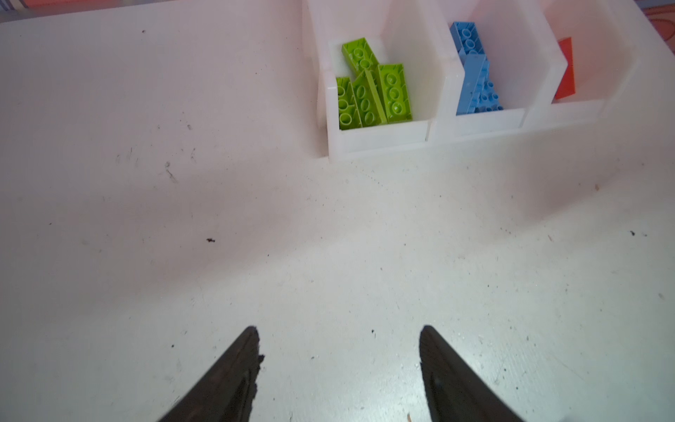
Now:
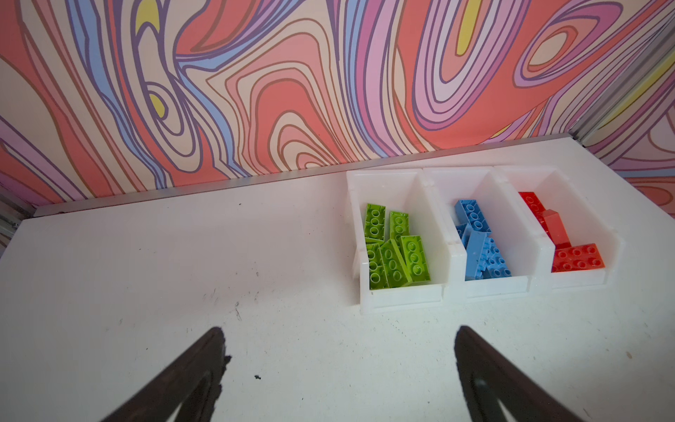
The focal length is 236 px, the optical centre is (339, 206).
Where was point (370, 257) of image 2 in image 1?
[339, 94]
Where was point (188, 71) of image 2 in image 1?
out of view
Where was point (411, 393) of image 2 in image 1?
[387, 238]
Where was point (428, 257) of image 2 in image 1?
[411, 91]
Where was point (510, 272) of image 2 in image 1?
[504, 108]
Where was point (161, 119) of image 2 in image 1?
out of view
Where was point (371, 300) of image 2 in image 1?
[342, 142]
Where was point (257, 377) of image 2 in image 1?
[210, 240]
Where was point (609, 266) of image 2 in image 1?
[611, 94]
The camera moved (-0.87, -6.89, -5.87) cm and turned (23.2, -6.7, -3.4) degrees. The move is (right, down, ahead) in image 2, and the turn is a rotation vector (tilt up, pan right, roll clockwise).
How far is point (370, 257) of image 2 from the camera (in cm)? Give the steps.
Match in image 1: (339, 94)
Lens distortion: small, but non-square pixels can throw off triangulation
Depth: about 34.5 cm
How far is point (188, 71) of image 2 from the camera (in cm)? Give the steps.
Match in image 1: out of view, so can't triangulate
Depth: about 32.2 cm
